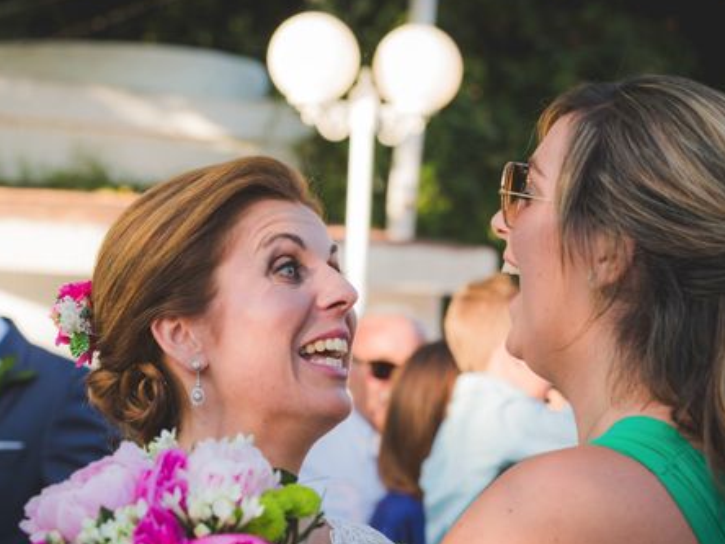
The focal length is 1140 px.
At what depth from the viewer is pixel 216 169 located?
9.77 feet

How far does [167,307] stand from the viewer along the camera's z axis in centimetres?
288

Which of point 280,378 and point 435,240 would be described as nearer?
point 280,378

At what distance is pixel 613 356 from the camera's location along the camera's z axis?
2.04m

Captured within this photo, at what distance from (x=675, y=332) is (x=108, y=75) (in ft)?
33.7

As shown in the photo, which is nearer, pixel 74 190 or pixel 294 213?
pixel 294 213

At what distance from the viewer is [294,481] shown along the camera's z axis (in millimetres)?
1956

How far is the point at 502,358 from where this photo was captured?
16.1 ft

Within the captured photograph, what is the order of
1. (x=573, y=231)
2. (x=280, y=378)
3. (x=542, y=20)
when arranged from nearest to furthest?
(x=573, y=231) → (x=280, y=378) → (x=542, y=20)

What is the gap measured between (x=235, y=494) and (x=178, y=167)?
31.7 ft

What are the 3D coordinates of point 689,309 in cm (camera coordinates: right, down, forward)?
(56, 7, 199)

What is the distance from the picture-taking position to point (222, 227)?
2927 mm

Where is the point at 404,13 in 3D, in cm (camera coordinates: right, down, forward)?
(44, -276, 1240)

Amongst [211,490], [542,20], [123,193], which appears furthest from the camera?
[542,20]

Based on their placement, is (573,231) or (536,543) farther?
(573,231)

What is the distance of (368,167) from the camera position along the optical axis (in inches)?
266

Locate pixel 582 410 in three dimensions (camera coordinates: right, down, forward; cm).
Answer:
(40, 25, 208)

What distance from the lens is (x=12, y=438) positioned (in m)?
4.57

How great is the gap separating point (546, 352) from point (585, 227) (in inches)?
9.6

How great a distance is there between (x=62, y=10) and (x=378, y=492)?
32.4 ft

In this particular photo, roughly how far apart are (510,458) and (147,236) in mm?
2279

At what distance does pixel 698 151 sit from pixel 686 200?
0.29ft

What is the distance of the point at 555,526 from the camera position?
176cm
